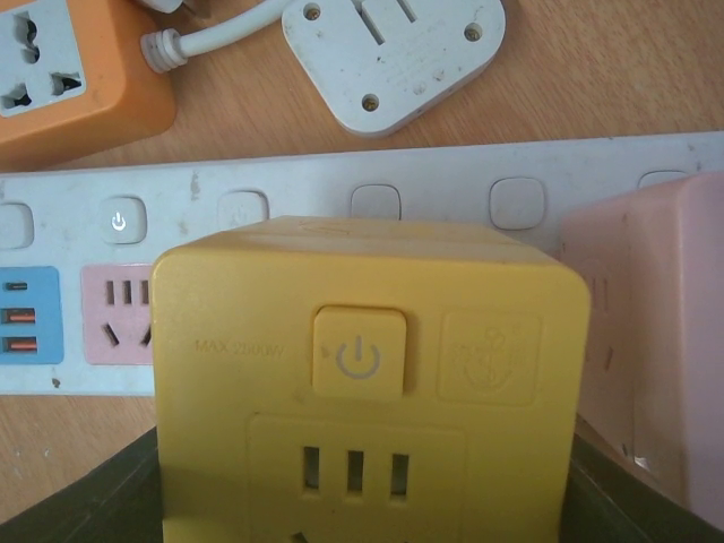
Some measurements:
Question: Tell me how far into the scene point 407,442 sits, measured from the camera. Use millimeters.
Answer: 62 millimeters, roughly.

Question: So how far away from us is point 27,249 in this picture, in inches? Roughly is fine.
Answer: Its depth is about 6 inches.

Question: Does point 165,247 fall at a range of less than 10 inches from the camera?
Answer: yes

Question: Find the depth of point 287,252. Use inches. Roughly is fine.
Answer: About 2 inches.

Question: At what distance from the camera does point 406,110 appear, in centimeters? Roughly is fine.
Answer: I'd estimate 15 centimeters.

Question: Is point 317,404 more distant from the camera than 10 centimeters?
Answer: no

